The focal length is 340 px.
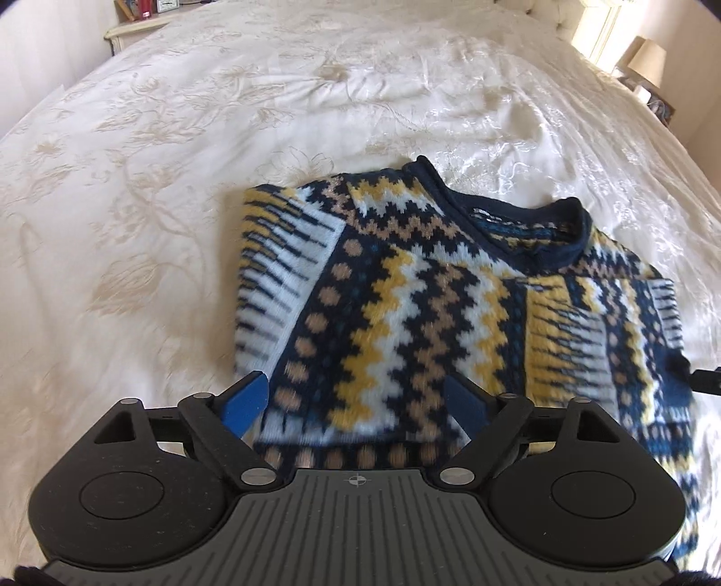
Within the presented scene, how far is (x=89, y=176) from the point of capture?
0.735ft

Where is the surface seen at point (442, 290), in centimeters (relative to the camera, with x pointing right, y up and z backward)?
(5.3, 0.8, -20.6)

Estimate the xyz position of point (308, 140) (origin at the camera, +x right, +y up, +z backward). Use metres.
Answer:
(-0.042, 0.139, -0.264)

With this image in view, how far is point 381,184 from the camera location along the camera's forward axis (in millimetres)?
241

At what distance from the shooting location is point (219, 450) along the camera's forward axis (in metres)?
0.069

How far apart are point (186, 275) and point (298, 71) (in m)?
0.319

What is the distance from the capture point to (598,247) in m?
0.256

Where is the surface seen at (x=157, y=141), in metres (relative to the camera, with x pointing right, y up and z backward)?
(-0.191, 0.155, -0.255)

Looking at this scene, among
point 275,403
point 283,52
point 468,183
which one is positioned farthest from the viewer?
point 283,52

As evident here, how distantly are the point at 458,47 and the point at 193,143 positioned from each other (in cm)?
60.5

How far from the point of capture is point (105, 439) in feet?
0.219

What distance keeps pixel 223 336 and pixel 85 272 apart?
0.127 meters

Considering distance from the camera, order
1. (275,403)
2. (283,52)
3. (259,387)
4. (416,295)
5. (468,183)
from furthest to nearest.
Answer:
(283,52) → (468,183) → (416,295) → (275,403) → (259,387)

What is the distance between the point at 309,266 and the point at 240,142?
0.152m

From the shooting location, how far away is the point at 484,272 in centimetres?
21.9

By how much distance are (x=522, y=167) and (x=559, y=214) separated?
6.6cm

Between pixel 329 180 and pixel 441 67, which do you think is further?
pixel 441 67

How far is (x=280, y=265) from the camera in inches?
7.88

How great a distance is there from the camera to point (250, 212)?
216 mm

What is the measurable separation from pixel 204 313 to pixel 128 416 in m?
0.113

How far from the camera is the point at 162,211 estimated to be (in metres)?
0.217

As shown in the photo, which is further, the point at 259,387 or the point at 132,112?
the point at 132,112

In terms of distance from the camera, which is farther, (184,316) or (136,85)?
(136,85)
